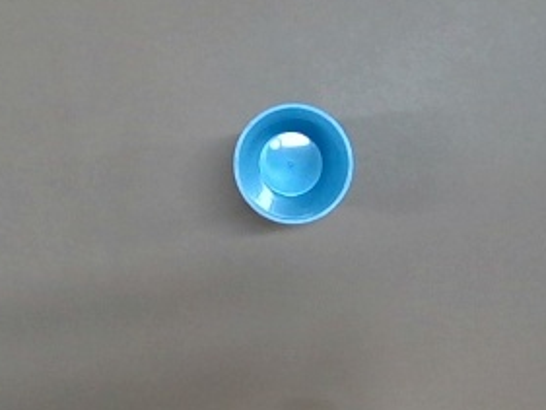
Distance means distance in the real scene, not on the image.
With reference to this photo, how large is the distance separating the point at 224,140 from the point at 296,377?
0.21m

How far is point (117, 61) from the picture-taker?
624 mm

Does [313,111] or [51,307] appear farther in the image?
[51,307]

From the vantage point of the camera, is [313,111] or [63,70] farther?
[63,70]

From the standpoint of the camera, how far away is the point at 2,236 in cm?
63.4

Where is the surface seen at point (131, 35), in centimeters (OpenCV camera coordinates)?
(-11.4, -13.5, 62.3)

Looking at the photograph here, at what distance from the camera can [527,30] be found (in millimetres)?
618

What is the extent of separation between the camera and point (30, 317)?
0.64 metres

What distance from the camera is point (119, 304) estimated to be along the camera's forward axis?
63.7 centimetres

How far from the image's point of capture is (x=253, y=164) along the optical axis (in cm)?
59.3

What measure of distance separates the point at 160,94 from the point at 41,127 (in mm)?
101

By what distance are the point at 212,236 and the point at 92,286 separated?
11.1cm

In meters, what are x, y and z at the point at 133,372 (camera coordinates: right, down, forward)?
(-0.121, 0.144, 0.641)

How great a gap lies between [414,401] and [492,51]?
0.986 feet

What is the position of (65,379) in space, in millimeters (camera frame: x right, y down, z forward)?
(-180, 152, 642)

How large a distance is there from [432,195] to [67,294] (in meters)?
0.32

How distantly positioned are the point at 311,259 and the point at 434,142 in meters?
0.14

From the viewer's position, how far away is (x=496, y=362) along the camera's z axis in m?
0.64

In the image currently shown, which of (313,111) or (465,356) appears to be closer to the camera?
(313,111)

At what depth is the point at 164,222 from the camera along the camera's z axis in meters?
0.63

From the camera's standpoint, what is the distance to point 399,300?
63.4 cm
